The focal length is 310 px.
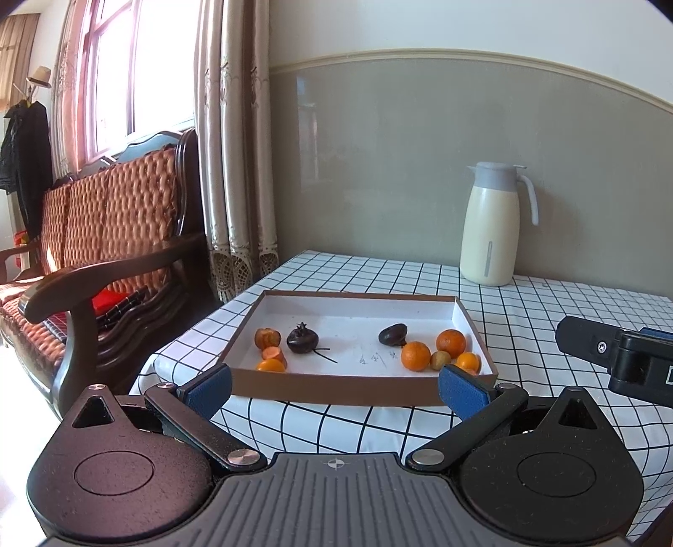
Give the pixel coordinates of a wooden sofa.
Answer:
[97,261]

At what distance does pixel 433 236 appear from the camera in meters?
0.758

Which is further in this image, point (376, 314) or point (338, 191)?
point (338, 191)

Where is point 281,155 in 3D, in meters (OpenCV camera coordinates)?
(-0.155, -0.379, 0.820)

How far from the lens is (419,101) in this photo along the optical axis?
0.644 meters

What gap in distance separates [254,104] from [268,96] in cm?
4.3

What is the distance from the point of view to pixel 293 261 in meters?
0.801

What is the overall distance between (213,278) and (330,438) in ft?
2.260

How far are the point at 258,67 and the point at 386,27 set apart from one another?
351 millimetres

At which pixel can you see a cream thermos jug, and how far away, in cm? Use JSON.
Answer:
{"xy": [490, 227], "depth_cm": 58.8}

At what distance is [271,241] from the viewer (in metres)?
0.853

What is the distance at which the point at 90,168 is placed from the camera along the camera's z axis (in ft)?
3.479

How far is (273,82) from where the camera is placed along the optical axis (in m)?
0.743

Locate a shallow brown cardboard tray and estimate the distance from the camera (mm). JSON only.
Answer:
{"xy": [337, 385], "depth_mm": 329}

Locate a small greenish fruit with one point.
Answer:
[440, 360]

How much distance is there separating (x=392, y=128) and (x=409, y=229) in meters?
0.261

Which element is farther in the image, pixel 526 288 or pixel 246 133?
pixel 246 133

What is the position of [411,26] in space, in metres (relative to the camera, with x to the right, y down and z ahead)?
(0.190, -0.668, 0.569)

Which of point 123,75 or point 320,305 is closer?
point 320,305

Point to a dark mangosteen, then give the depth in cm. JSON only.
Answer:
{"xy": [302, 339], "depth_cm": 42.4}

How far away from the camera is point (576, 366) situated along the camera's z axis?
1.184 ft

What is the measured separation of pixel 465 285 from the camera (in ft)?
2.100
